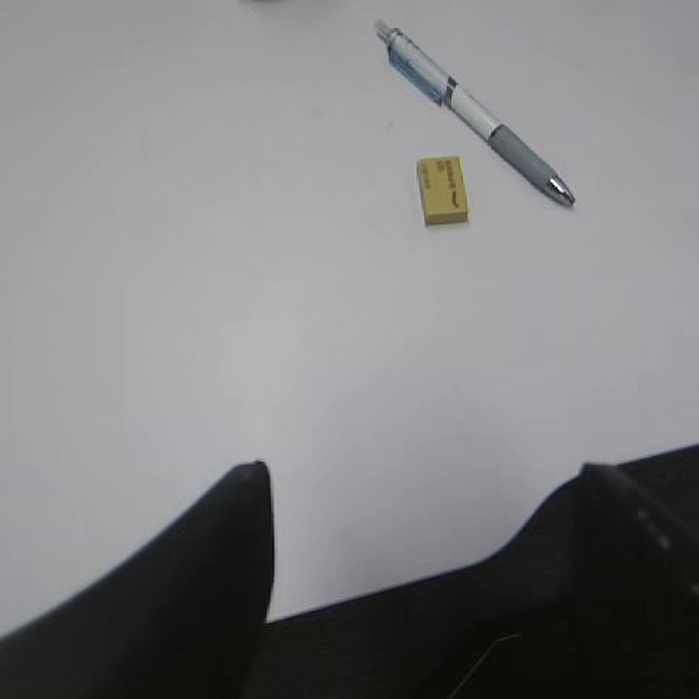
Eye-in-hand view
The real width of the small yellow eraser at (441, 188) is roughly 2.1 centimetres.
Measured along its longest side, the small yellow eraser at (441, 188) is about 3.4 centimetres.
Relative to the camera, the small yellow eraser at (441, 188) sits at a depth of 35.4 centimetres.
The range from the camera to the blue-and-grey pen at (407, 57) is 38.6 centimetres.
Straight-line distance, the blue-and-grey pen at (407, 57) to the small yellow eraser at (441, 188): 8.4 centimetres.
